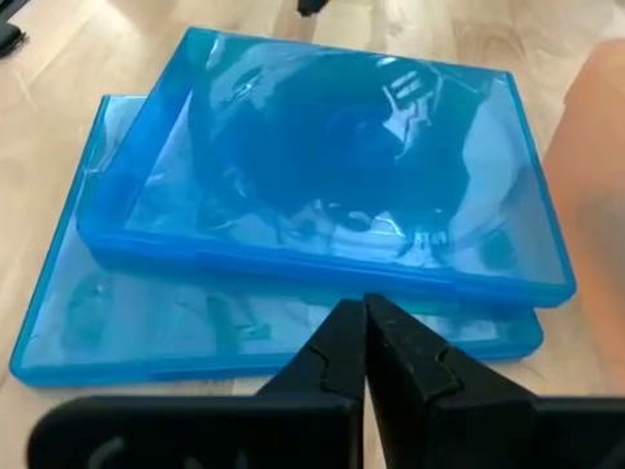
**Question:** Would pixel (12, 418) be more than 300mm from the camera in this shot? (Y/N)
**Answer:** N.

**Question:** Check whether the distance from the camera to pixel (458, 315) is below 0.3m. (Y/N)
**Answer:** Y.

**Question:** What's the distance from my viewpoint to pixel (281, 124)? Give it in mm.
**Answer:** 185mm.

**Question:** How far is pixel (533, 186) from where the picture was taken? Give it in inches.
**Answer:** 6.8in.

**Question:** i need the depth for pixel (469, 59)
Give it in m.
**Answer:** 0.267m.

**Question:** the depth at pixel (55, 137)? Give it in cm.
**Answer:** 20.1cm.

